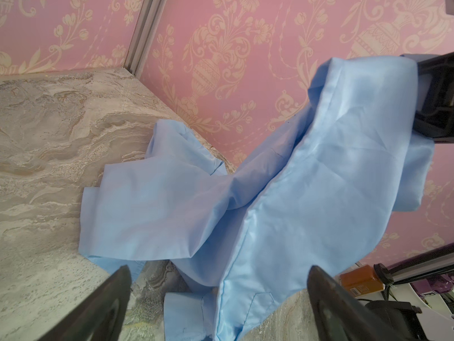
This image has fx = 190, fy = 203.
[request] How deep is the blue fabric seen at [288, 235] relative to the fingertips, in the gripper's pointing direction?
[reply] Around 0.061 meters to go.
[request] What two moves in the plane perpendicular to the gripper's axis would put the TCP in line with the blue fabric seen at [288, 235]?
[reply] Go 0.061 meters right and 0.035 meters down.
